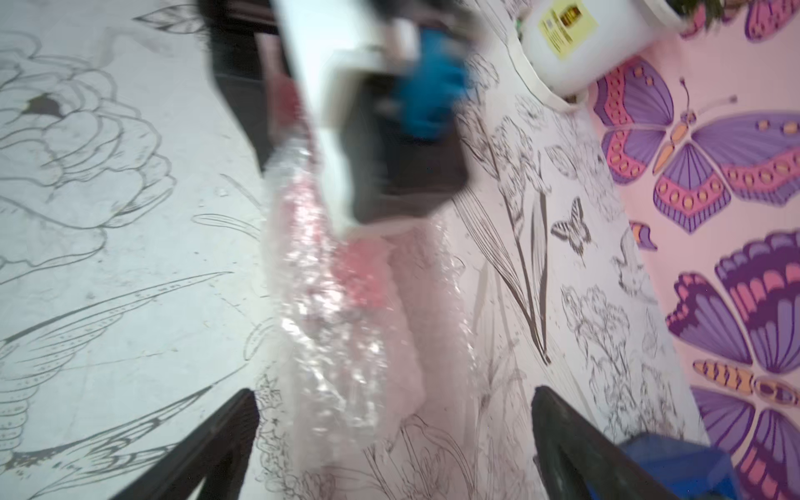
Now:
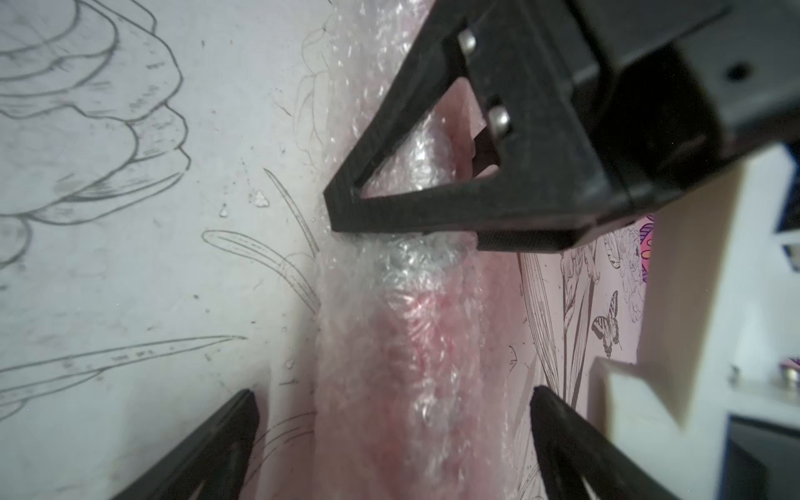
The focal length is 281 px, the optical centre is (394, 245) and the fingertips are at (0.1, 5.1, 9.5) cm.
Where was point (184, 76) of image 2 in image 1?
[161, 135]
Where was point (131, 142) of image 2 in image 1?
[141, 178]
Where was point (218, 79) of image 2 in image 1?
[180, 131]
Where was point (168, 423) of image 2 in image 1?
[197, 321]
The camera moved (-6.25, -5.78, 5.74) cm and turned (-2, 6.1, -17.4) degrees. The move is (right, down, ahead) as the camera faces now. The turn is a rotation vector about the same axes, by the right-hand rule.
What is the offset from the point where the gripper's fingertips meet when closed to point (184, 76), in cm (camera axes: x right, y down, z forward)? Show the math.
Match in image 1: (161, 135)
Lens distortion: small
Corrected for the turn = (161, 135) rotated by (2, -6.1, 17.4) degrees = (153, 35)
Disparity in y = 35 - 76 = -41 px
Pixels from centre = 35 - 245 = -210 px
Depth = (focal length × move down - pixels from centre × move ahead) / disparity = (281 × (-5.78) - (-210) × 5.74) / (-41) = (-1624.18 - (-1205.4)) / (-41) = -418.78 / (-41) = 10.2 cm
Right of the camera ≈ -7.7 cm
Down from the camera ≈ -5.7 cm
From the fingertips = (right, down, depth) - fingertips = (-7.7, -5.7, 10.2) - (0.1, 5.1, 9.5) = (-7.8, -10.8, 0.7) cm
Would closing now pinch that exact spot? no
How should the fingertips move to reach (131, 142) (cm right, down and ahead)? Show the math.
Match in image 1: (141, 178)
Lens distortion: small
Corrected for the turn = (141, 178) rotated by (2, -6.1, 17.4) degrees = (116, 73)
Disparity in y = 73 - 142 = -69 px
Pixels from centre = 73 - 245 = -172 px
Depth = (focal length × move down - pixels from centre × move ahead) / disparity = (281 × (-5.78) - (-172) × 5.74) / (-69) = (-1624.18 - (-987.28)) / (-69) = -636.9 / (-69) = 9.2 cm
Right of the camera ≈ -8.6 cm
Down from the camera ≈ -3.2 cm
From the fingertips = (right, down, depth) - fingertips = (-8.6, -3.2, 9.2) - (0.1, 5.1, 9.5) = (-8.7, -8.3, -0.3) cm
Would closing now pinch that exact spot? no
